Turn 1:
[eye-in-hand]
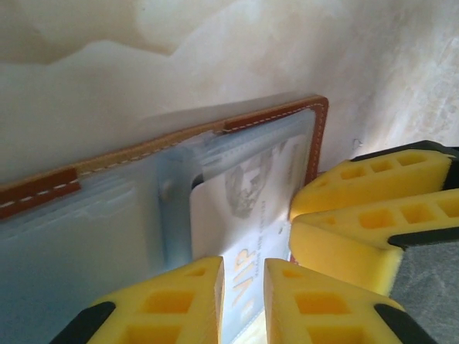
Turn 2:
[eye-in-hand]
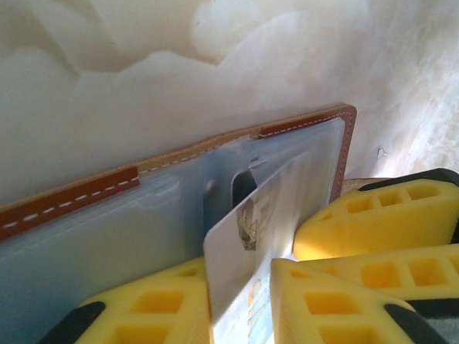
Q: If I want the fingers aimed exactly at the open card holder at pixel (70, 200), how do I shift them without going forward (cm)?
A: left by 3.5 cm and up by 3.8 cm
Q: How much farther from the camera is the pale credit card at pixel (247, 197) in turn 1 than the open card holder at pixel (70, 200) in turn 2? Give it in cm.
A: 3.7 cm
